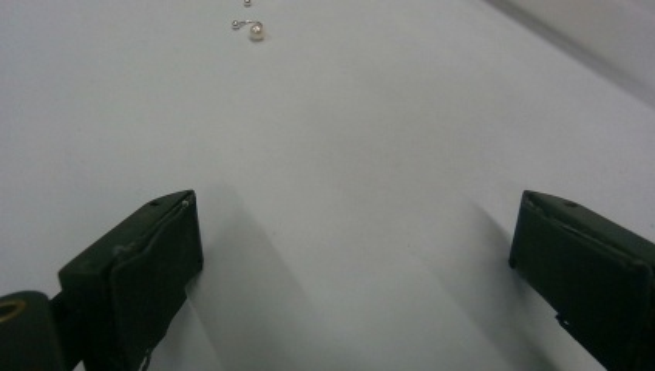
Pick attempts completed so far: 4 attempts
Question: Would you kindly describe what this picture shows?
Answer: The picture shows two dark gripper jaws, open over a plain pale surface, with a tiny item with shiny, bead-like balls near the top edge.

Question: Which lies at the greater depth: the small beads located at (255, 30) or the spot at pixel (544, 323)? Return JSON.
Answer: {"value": "small beads located at (255, 30)"}

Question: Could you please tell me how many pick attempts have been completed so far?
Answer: So far, 4 attempts have been completed.

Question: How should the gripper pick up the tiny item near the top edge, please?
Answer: Please close the jaws slowly and grip it lightly, as it looks small and delicate.

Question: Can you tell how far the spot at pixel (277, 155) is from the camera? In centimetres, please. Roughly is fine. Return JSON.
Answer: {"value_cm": 12}

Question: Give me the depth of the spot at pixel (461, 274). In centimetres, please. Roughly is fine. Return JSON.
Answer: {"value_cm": 10}

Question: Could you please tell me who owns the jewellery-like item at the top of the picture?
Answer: I'm sorry, but the photo doesn't show who owns it.

